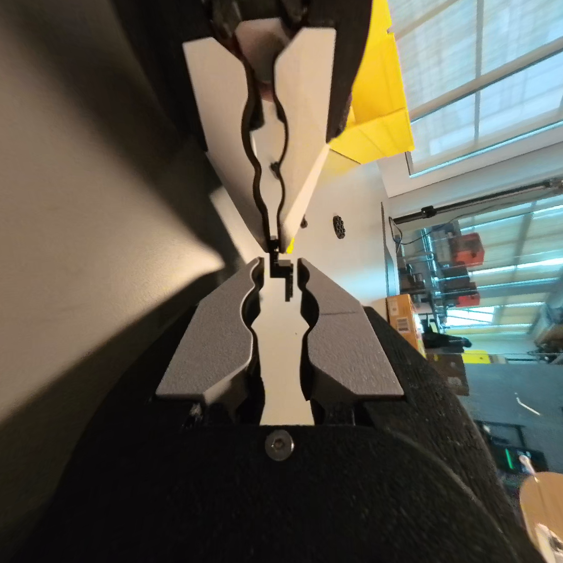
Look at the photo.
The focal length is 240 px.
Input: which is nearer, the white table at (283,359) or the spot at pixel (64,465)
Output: The spot at pixel (64,465).
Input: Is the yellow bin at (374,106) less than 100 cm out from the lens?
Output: Yes.
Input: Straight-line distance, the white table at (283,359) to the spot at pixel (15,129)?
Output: 16.8 cm.
